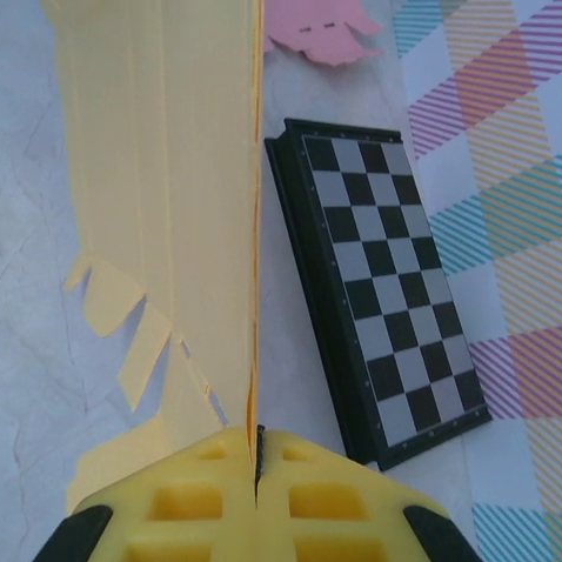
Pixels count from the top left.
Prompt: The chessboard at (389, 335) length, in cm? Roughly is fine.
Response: Roughly 35 centimetres at its longest.

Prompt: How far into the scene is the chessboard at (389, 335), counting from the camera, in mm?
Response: Somewhere near 465 millimetres.

